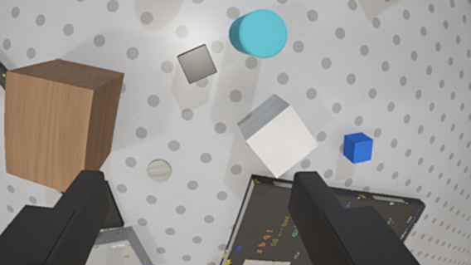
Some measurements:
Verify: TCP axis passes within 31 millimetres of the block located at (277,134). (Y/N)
N
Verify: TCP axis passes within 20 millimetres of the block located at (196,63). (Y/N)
N
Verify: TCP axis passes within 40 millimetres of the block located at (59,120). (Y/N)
N
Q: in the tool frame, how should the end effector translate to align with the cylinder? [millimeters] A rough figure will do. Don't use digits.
Right by thirty-five millimetres; up by sixty-eight millimetres
